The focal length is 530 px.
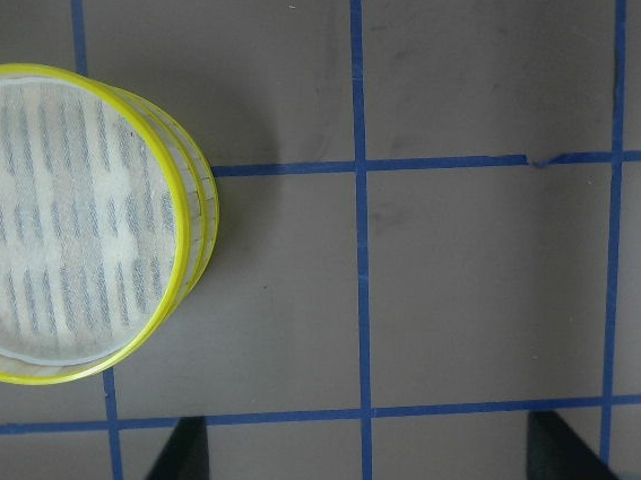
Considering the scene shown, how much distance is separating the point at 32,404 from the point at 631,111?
621 millimetres

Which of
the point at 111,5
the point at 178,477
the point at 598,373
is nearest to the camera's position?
the point at 178,477

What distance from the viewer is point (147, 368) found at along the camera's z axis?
0.50 meters

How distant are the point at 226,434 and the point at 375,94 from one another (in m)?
0.35

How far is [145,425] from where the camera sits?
510mm

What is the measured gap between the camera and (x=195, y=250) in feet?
1.25

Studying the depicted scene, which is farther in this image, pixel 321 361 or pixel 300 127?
pixel 321 361

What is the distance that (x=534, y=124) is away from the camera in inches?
18.45

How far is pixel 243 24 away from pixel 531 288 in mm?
355

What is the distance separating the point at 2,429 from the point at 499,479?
48.6 cm

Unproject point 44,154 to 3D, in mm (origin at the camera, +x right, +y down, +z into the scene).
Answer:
(-200, -62, 381)

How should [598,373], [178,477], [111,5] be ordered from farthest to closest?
[598,373]
[111,5]
[178,477]

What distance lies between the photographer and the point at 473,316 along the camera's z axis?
1.631ft

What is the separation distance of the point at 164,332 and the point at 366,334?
0.623ft

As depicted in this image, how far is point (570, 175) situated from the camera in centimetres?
47.7

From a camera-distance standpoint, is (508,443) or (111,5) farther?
(508,443)

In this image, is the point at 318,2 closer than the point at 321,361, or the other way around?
the point at 318,2

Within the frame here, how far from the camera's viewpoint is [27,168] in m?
0.38

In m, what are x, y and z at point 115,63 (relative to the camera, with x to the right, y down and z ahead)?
(-0.178, -0.153, 0.456)

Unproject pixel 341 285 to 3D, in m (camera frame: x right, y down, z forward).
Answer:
(0.020, 0.042, 0.490)

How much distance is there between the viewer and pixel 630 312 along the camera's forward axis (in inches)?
19.63

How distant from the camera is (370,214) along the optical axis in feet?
1.57

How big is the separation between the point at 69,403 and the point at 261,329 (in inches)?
7.81
